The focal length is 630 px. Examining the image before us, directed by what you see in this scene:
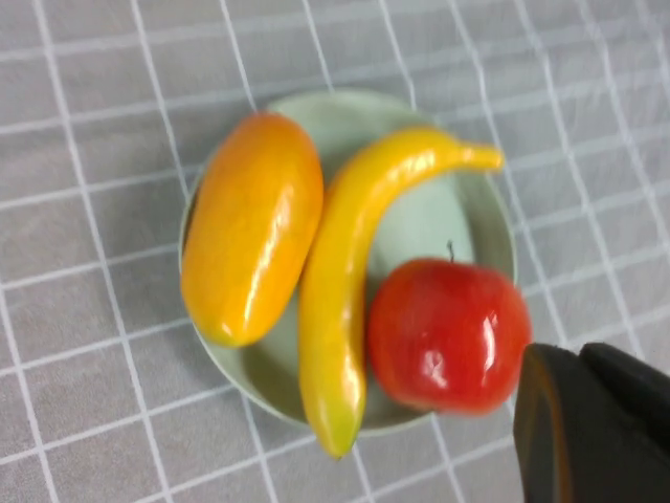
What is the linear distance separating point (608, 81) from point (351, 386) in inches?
12.11

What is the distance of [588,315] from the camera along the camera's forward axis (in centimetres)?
41.6

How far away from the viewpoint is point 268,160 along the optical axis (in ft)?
1.009

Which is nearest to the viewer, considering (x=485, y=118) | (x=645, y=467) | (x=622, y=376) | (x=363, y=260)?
(x=645, y=467)

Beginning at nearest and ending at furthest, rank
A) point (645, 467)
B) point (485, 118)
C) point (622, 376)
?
point (645, 467) < point (622, 376) < point (485, 118)

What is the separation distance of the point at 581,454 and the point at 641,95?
0.462 meters

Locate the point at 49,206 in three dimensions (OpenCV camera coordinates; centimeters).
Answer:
(-15.2, -2.9, 34.5)

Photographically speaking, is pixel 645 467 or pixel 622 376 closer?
pixel 645 467

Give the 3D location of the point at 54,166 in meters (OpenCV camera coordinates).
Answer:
(-0.152, -0.052, 0.350)

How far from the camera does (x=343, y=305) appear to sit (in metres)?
0.318

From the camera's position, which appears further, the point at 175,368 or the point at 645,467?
the point at 175,368

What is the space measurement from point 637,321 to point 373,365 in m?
0.212

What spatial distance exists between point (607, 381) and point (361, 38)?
358mm

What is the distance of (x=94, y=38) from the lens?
371mm

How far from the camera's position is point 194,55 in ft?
1.258

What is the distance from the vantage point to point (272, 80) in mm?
392

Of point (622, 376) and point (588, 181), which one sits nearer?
point (622, 376)

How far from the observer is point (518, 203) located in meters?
0.418

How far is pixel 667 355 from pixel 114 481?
1.157ft

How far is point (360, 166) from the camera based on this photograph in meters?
0.342

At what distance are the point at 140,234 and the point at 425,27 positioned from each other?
233 millimetres

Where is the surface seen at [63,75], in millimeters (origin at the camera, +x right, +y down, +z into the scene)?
(-152, -104, 362)

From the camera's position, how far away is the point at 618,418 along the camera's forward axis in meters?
0.083
